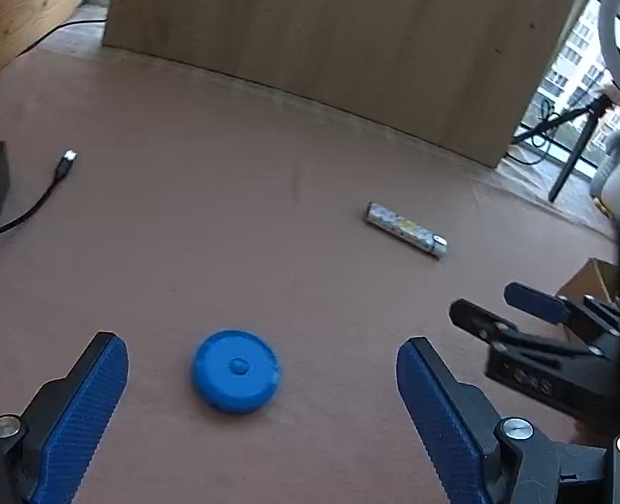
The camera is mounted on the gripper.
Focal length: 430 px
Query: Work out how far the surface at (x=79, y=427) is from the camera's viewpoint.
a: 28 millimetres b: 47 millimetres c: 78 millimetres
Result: c: 78 millimetres
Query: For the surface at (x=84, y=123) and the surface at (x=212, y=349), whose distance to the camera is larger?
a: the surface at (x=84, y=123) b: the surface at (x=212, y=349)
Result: a: the surface at (x=84, y=123)
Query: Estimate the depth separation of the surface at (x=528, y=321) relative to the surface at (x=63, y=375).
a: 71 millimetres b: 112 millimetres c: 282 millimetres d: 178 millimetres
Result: d: 178 millimetres
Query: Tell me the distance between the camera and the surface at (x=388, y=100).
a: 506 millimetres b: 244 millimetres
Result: a: 506 millimetres
